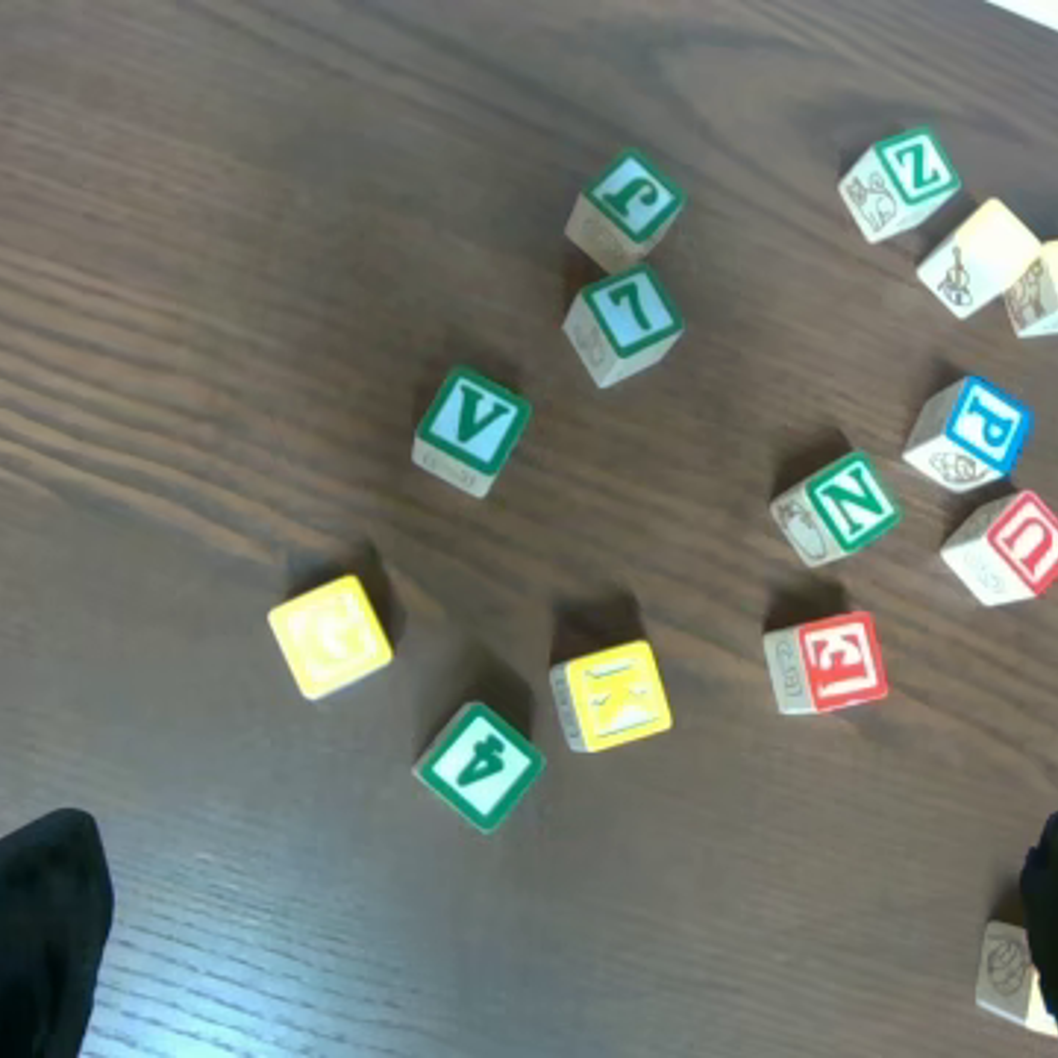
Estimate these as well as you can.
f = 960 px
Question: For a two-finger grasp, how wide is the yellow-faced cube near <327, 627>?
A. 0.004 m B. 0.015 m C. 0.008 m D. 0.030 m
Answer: D. 0.030 m

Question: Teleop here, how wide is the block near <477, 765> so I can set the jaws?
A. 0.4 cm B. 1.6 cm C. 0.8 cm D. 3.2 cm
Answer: D. 3.2 cm

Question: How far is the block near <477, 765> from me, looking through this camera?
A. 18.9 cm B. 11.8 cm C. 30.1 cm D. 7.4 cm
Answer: C. 30.1 cm

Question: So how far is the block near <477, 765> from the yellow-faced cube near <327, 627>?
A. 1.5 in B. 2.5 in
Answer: B. 2.5 in

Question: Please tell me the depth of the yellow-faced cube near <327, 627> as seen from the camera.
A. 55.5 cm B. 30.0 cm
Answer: B. 30.0 cm

